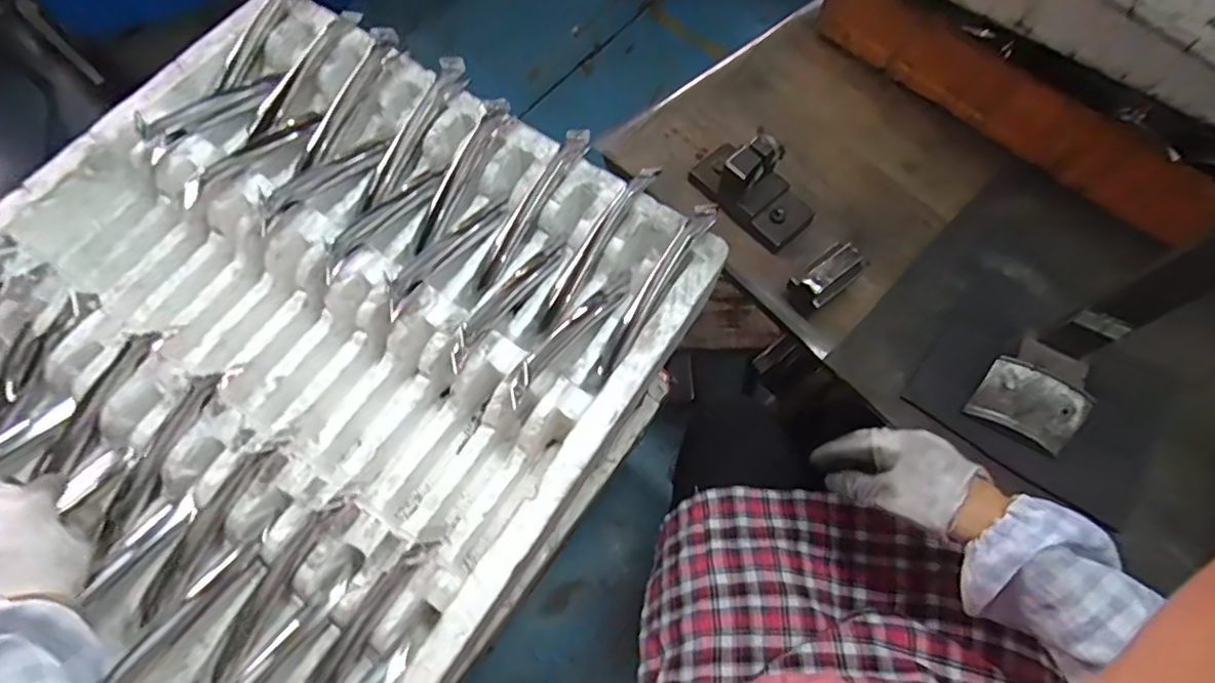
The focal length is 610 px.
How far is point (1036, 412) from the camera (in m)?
0.555
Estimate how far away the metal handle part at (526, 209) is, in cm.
54.3
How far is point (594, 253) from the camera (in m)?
0.513
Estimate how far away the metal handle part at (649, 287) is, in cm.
51.6
